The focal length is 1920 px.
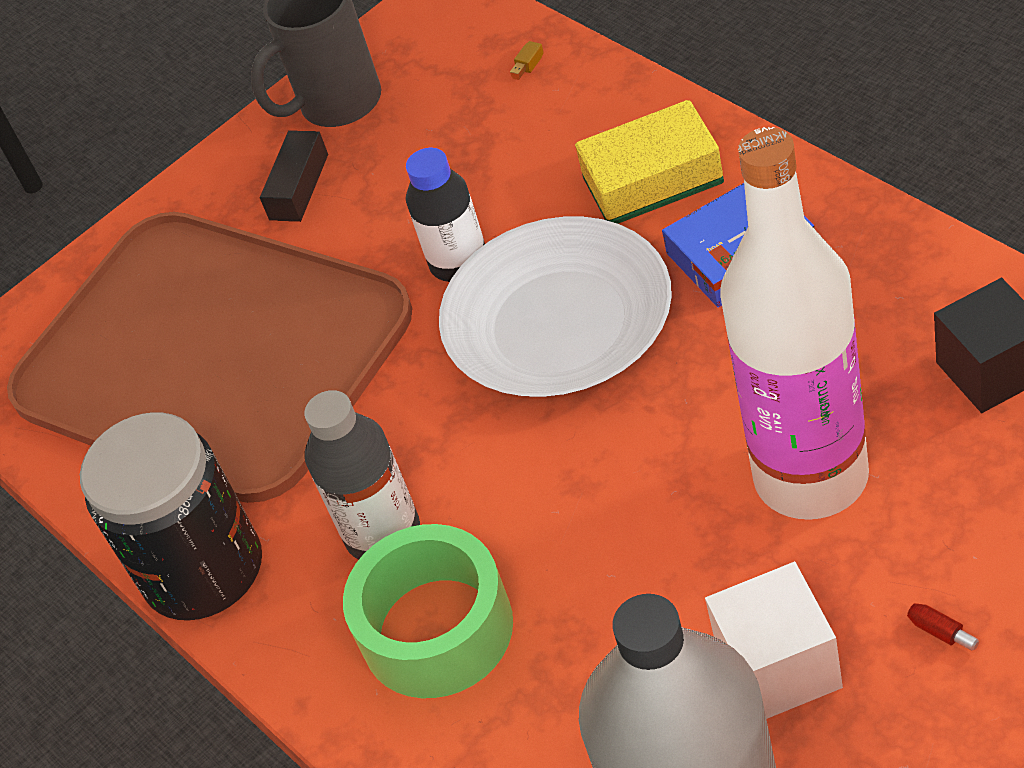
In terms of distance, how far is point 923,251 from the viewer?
136.3 centimetres

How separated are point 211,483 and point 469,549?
169 millimetres

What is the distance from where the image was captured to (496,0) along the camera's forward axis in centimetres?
163.2

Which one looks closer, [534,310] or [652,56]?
[534,310]

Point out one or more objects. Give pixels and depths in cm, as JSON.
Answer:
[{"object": "cube", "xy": [983, 344], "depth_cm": 123.5}, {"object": "bottle", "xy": [441, 213], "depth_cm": 138.1}]

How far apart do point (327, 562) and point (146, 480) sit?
0.15m

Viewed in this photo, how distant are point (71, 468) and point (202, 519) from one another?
0.22 meters

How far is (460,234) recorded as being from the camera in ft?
4.60

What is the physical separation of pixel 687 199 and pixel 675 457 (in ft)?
0.79

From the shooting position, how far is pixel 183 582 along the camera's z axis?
124.9cm

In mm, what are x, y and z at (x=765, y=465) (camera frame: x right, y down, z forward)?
(161, 52, 1215)

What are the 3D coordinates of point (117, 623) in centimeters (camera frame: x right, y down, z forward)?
(-47.2, 28.6, 229.2)

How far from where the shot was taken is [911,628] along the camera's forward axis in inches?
46.35

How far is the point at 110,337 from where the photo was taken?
146.8 cm

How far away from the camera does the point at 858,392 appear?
1.18 m

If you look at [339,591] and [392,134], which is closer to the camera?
[339,591]

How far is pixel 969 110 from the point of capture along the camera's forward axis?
99.92 inches

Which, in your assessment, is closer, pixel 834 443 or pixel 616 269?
pixel 834 443
